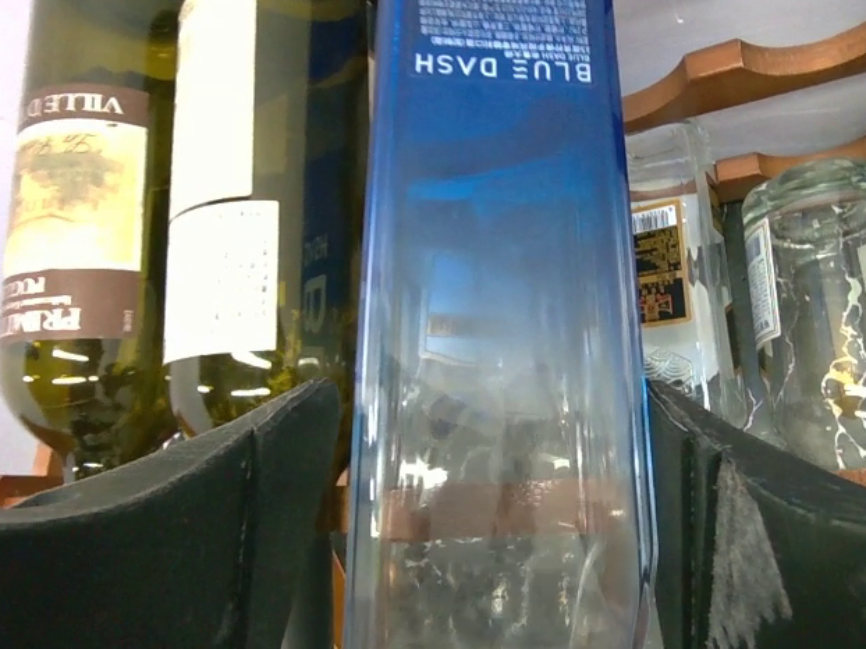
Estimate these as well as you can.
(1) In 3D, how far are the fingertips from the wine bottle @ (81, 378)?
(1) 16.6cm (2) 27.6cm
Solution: (1) 16.6cm
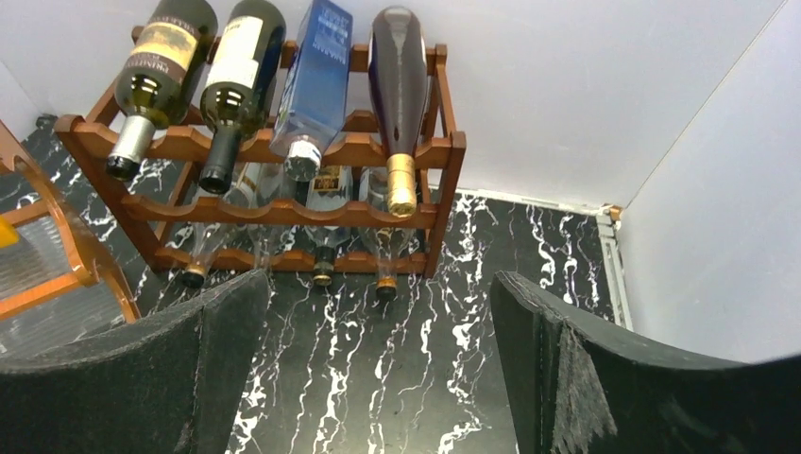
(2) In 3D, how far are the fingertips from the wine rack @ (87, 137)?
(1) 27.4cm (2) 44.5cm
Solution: (2) 44.5cm
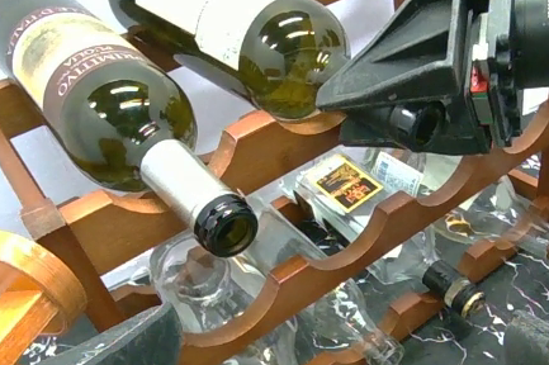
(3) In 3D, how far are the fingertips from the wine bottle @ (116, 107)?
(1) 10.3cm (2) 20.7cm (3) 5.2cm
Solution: (2) 20.7cm
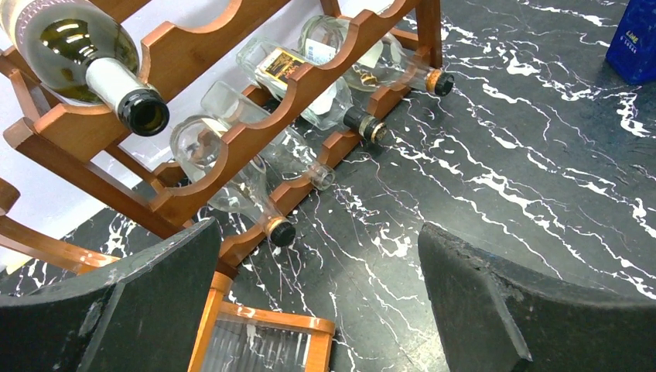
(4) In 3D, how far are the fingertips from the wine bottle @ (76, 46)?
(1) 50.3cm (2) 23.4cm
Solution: (2) 23.4cm
